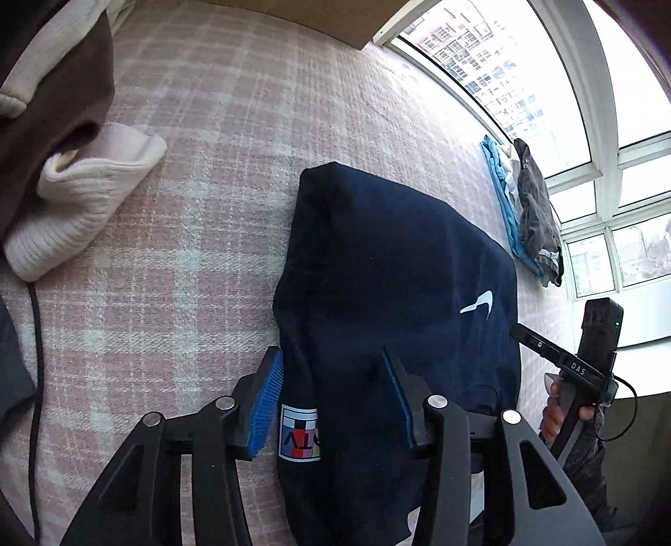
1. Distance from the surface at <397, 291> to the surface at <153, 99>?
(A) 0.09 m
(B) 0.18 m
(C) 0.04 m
B
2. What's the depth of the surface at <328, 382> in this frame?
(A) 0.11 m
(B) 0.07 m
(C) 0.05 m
A
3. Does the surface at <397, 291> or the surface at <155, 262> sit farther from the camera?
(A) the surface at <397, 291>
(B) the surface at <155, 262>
A
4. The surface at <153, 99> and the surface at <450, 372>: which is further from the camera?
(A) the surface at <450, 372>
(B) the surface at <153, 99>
A
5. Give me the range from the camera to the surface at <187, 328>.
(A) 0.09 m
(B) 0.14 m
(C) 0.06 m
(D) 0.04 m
A
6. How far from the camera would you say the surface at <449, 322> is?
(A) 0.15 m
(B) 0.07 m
A
